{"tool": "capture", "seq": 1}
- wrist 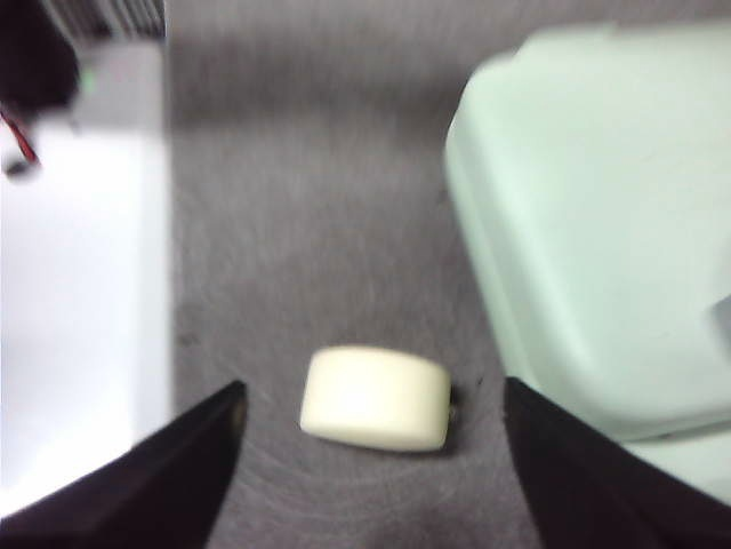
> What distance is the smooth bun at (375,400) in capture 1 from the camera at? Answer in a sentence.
The distance from the camera to the smooth bun at (375,400) in capture 1 is 20.5 centimeters.
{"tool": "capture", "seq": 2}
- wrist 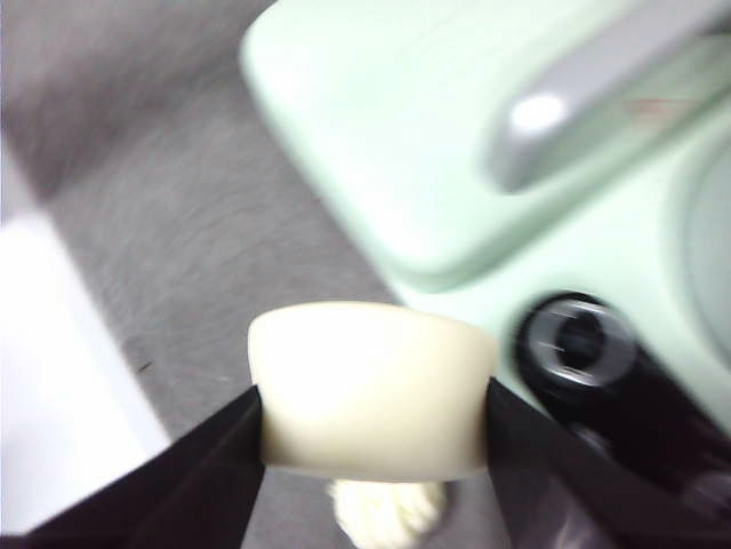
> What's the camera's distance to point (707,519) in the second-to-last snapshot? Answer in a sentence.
From where the picture was taken, point (707,519) in the second-to-last snapshot is about 6.8 centimeters away.
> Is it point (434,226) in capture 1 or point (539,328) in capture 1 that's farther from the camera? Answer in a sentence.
For point (434,226) in capture 1 versus point (539,328) in capture 1, the deeper object is point (434,226) in capture 1.
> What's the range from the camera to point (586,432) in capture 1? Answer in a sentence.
From the lens, point (586,432) in capture 1 is about 9.3 centimeters away.
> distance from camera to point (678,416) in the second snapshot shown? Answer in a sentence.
The camera's distance to point (678,416) in the second snapshot shown comes out to 20.9 centimeters.
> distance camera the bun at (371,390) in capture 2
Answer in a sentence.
The camera sees the bun at (371,390) in capture 2 at a depth of 10.0 centimeters.
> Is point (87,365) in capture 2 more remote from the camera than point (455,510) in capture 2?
yes
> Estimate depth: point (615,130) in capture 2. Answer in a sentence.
From where the picture was taken, point (615,130) in capture 2 is about 20.9 centimeters away.
